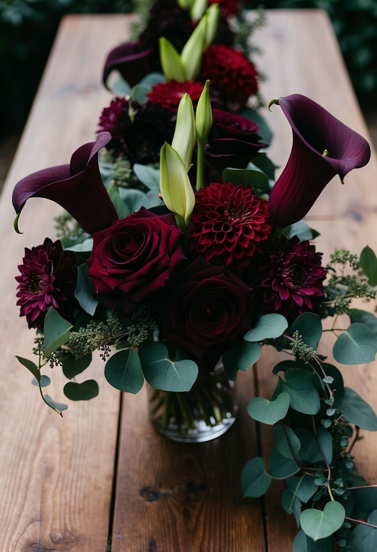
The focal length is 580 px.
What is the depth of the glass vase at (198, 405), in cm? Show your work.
Opposite edges: (151, 423), (236, 396)
Physical size: about 11.6 cm
Size in the image = sqrt((236 - 151)^2 + (423 - 396)^2) = 89 px
Depth = focal length * physical size / size in the image = 580 * 11.6 / 89 = 75.6 cm
